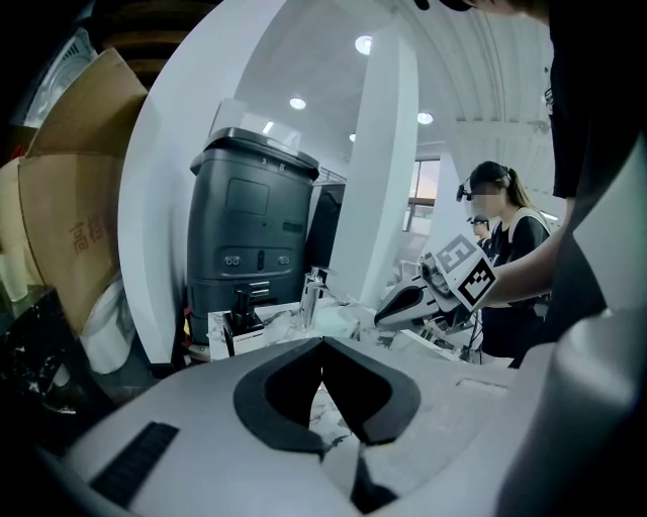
Report the depth value at the surface at (385, 223). Reply in plain English.
Answer: Looks like 58.7 cm.
Which is at a greater distance from the camera, the surface at (274, 249) or the surface at (213, 261)? Reply in plain English.
Answer: Looks like the surface at (274, 249).
Is the surface at (212, 302) out past 43 cm from the camera? Reply YES or NO.
Answer: YES.
the depth at the surface at (190, 231)? Reply in plain English.
Answer: It's 48.6 cm away.
Which one is closer up, the surface at (272, 152) or the surface at (256, 329)? Reply in plain English.
Answer: The surface at (256, 329), it seems.
